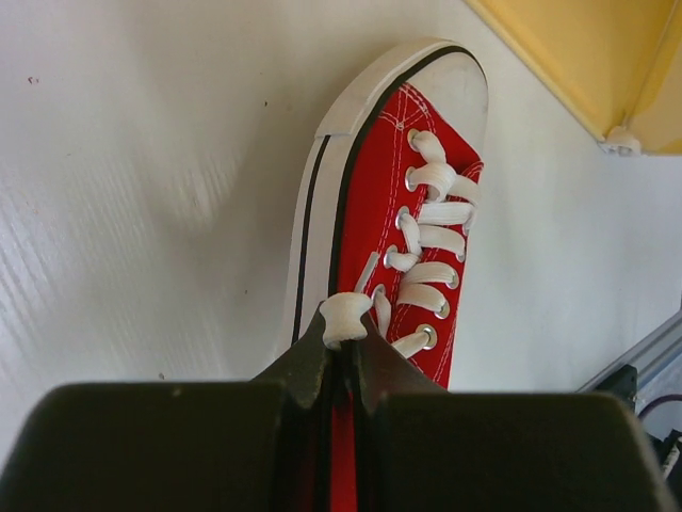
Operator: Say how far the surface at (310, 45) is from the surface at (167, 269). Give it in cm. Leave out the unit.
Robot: 13.1
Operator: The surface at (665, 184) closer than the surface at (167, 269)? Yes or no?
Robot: No
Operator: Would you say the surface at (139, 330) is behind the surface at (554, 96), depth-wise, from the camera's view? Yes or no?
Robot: No
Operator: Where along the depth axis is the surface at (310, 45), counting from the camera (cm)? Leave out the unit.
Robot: 20.9
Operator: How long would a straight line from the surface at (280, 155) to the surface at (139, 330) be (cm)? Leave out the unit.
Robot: 10.9
